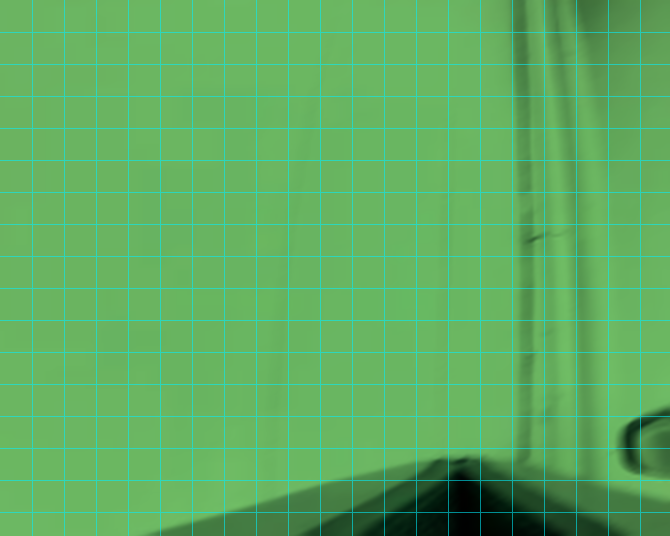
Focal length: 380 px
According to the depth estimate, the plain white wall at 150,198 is forty-one centimetres from the camera.
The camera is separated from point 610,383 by seventy centimetres.
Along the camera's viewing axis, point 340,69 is fifty-six centimetres out.
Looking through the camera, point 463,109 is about seventy-two centimetres away.
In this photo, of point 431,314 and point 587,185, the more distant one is point 587,185.
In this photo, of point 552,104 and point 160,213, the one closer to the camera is point 160,213.
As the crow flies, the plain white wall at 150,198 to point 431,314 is forty-one centimetres.
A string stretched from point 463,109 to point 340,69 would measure thirty centimetres.
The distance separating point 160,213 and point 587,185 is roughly ninety-seven centimetres.
